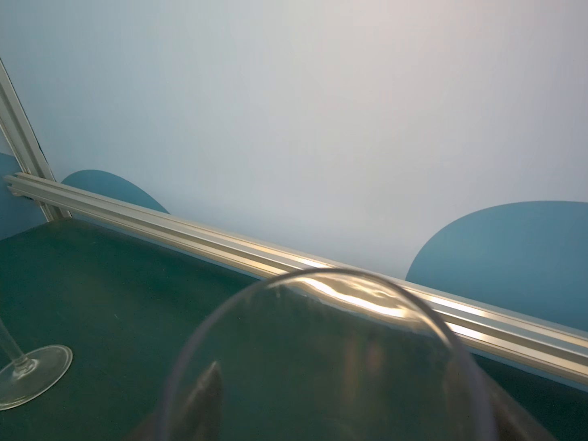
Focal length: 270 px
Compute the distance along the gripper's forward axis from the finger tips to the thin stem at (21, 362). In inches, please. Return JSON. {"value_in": 5.7}
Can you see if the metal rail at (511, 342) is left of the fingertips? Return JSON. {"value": false}
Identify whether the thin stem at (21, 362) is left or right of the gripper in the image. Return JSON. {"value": "left"}
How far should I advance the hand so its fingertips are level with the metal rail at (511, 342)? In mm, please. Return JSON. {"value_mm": 126}
